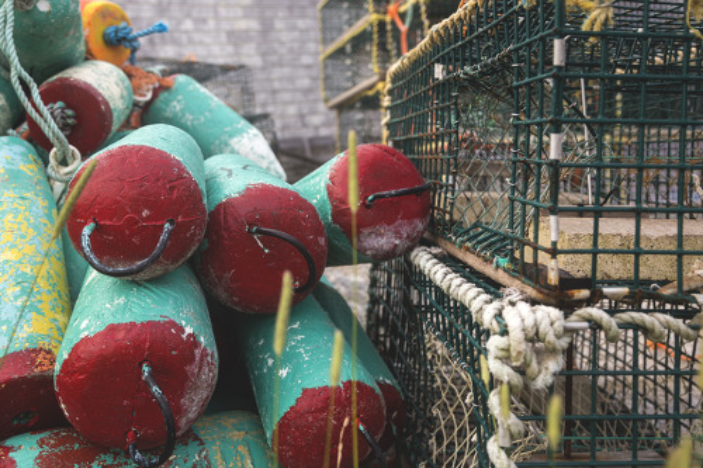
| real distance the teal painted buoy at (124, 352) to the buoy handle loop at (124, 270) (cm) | 8 |
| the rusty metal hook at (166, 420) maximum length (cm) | 10 |
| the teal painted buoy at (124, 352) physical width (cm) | 16 |
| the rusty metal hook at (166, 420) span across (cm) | 5 |
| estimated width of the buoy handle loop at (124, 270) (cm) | 8 |
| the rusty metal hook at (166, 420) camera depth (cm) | 77 |
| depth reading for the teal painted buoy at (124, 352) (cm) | 78 |
